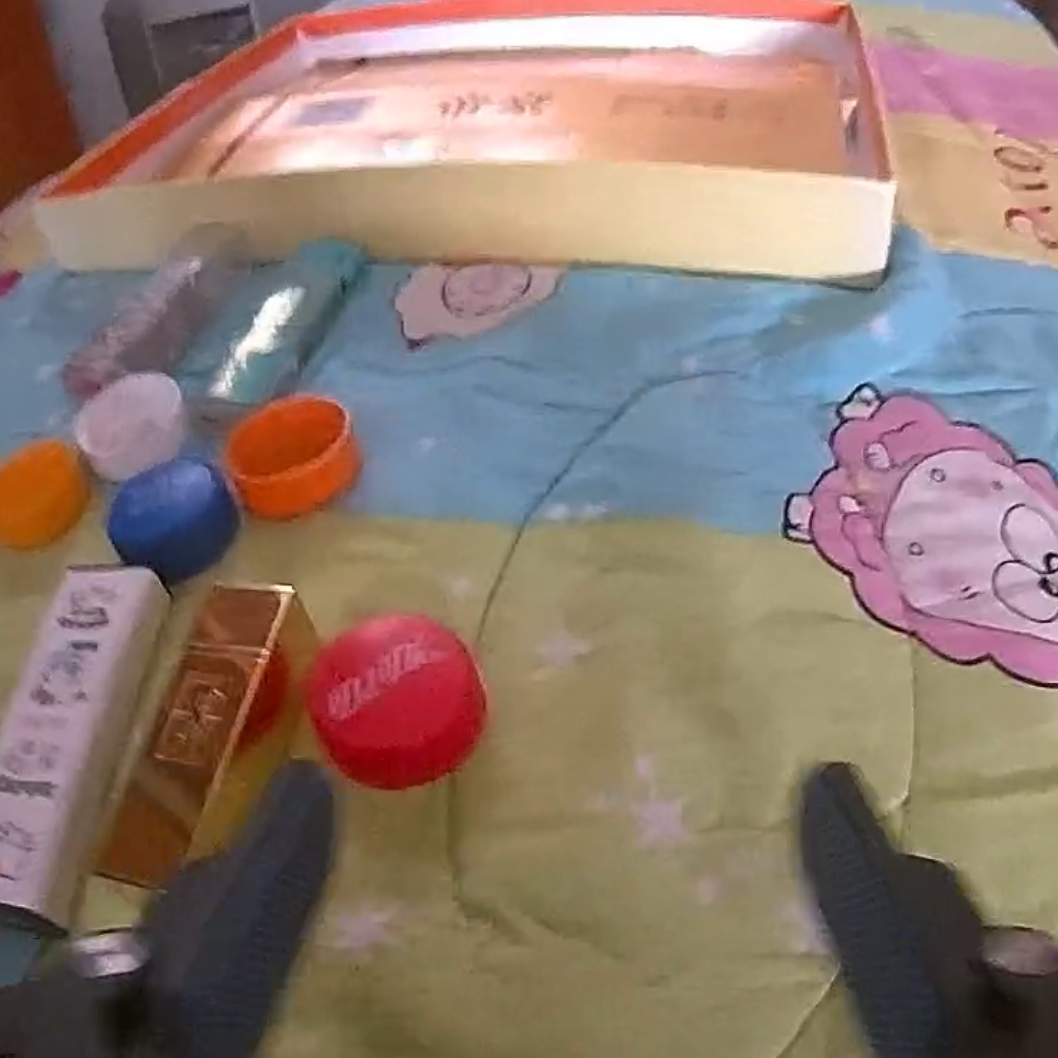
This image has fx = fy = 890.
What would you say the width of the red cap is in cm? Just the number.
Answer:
2.9
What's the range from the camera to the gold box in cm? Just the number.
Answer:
13.5
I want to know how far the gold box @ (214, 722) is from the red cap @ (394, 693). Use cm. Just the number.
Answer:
3.1
